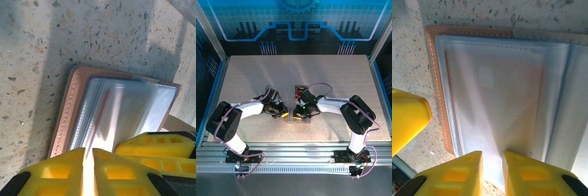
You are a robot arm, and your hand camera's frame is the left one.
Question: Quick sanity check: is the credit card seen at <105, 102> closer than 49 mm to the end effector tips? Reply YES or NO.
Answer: YES.

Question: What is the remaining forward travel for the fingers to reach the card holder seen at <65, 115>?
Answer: Around 0.010 m to go.

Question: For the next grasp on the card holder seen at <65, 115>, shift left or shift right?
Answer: I'm going with left.

